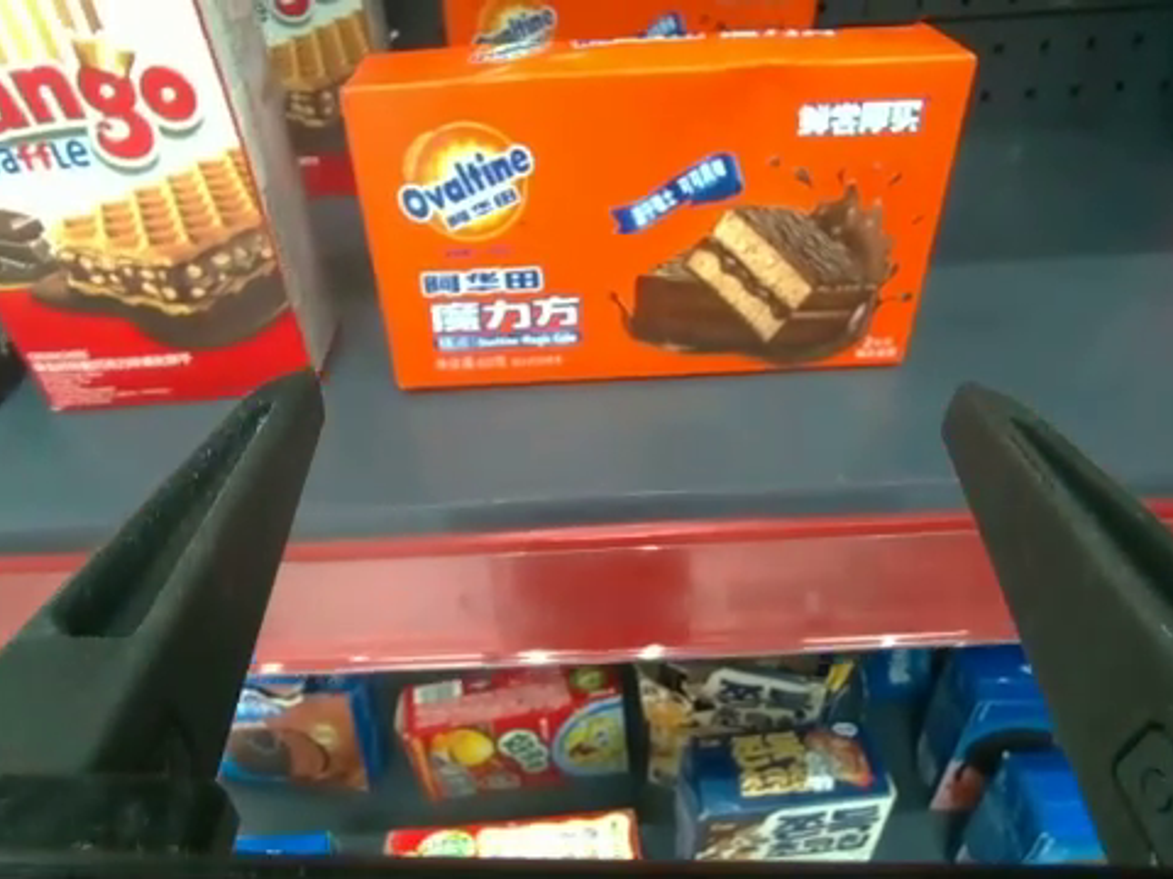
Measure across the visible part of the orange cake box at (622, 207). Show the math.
Real size ≈ 17.3 cm
Edges: (366, 220), (944, 192)
Size in pixels = sqrt((944 - 366)^2 + (220 - 192)^2) = 579 px
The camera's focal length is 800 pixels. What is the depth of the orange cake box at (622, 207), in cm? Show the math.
Depth = focal length * real size / size in pixels = 800 * 17.3 / 579 = 23.9 cm
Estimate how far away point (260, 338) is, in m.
0.258
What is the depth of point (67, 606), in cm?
7.9
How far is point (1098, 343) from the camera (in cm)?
27.8
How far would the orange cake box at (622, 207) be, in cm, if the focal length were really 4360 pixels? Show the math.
Depth = focal length * real size / size in pixels = 4360 * 17.3 / 579 = 130.3 cm
